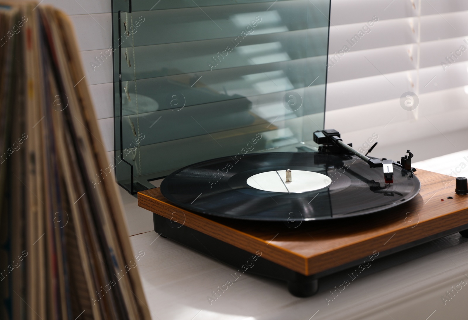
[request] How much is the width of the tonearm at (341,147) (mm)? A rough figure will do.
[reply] 28
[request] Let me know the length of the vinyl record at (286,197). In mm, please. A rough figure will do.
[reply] 292
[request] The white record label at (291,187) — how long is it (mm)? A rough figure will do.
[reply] 100
